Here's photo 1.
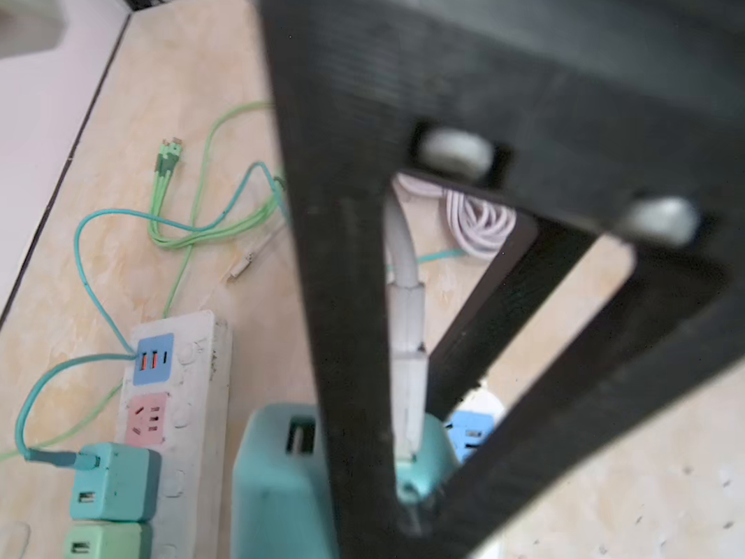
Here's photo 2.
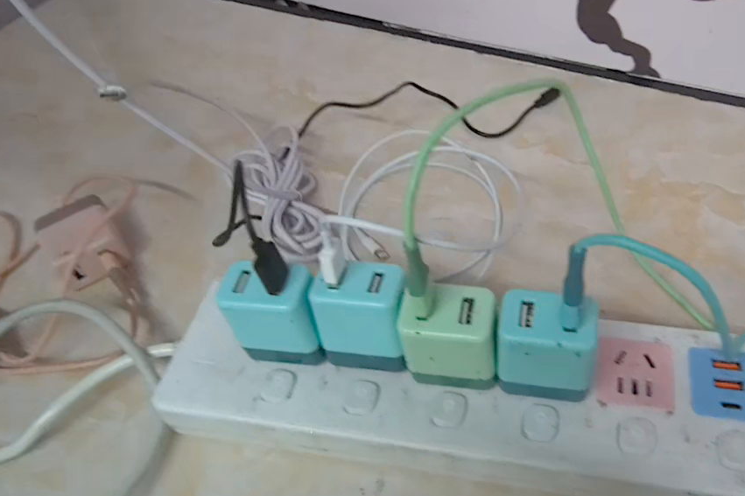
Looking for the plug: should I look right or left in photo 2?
right
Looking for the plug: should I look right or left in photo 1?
left
